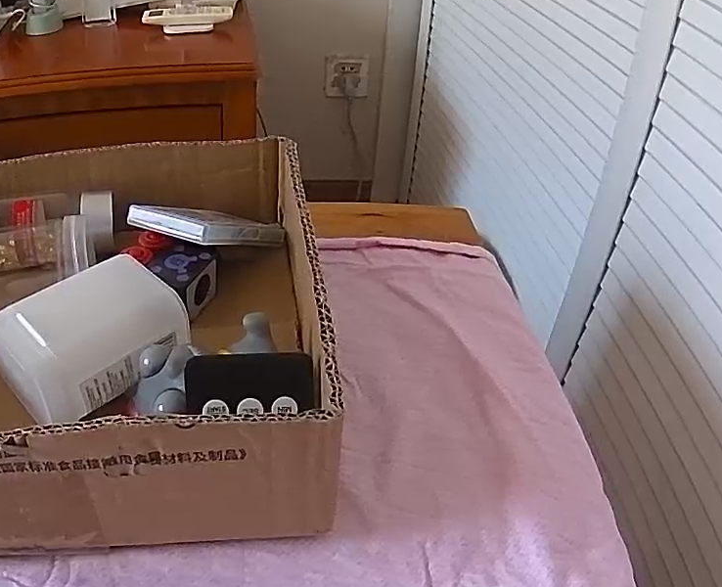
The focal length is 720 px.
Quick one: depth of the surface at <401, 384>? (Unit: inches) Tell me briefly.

In this image, the depth of the surface at <401, 384> is roughly 15.1 inches.

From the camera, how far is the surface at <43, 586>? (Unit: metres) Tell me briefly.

From the viewpoint of this photo, the surface at <43, 586> is 0.264 metres away.

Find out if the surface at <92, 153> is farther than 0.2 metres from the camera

yes

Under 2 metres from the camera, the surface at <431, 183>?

yes

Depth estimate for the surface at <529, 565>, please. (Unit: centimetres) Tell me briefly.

In this image, the depth of the surface at <529, 565> is roughly 29.7 centimetres.

